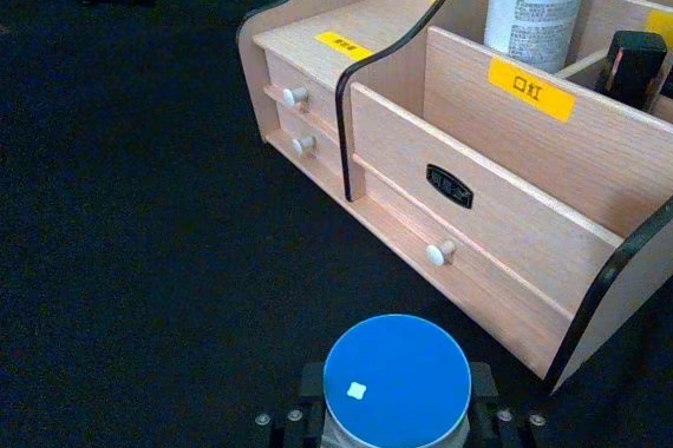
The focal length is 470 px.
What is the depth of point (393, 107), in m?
0.233
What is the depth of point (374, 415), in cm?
13.9
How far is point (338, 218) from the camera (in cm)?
30.8
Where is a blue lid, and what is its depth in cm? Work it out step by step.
Location: (397, 386)
Edges: (324, 382), (470, 382)
Apparent span = 470 - 324 = 146 px
True span ~ 4.5 cm
Distance from the camera = focal length * true span / apparent span = 470 * 4.5 / 146 = 14.5 cm
